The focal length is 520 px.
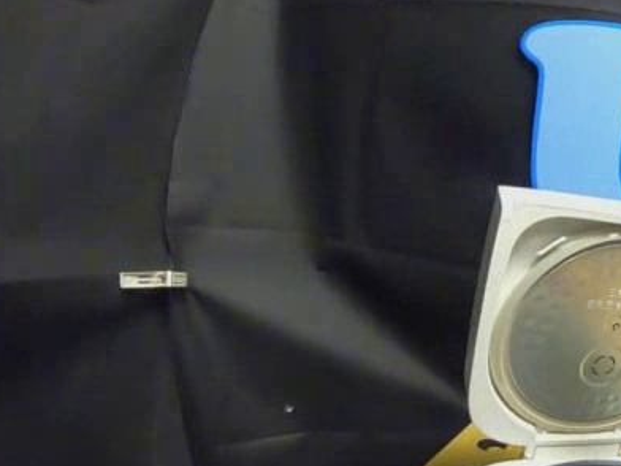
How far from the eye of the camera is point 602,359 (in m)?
0.36

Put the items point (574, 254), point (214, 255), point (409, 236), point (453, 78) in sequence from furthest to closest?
point (214, 255)
point (409, 236)
point (453, 78)
point (574, 254)

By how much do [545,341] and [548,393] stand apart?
0.06m

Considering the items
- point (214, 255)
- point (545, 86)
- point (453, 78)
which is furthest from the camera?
point (214, 255)

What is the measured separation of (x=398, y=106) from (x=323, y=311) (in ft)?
1.19

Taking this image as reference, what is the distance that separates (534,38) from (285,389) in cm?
67.8

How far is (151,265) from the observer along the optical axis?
2.355 feet

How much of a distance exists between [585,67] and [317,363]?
0.62 meters

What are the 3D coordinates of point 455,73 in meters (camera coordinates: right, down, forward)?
(0.170, -0.235, 0.607)

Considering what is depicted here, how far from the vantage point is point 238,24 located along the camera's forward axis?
74.1cm

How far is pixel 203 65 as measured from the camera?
0.74 m

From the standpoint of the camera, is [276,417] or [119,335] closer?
[119,335]

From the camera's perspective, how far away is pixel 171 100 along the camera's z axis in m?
0.72

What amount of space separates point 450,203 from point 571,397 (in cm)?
33.7

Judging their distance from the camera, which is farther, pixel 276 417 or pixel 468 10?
pixel 276 417

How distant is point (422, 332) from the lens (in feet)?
2.41

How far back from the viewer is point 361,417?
0.80 m

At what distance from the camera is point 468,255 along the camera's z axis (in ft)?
2.08

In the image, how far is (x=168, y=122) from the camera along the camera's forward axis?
72.3cm

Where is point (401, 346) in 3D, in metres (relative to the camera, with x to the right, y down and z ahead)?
(0.138, 0.201, 0.770)

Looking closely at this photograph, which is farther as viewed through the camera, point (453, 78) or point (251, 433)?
point (251, 433)

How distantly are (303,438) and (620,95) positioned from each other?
75.0 cm

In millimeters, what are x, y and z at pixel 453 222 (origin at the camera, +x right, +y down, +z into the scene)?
(185, -16, 640)
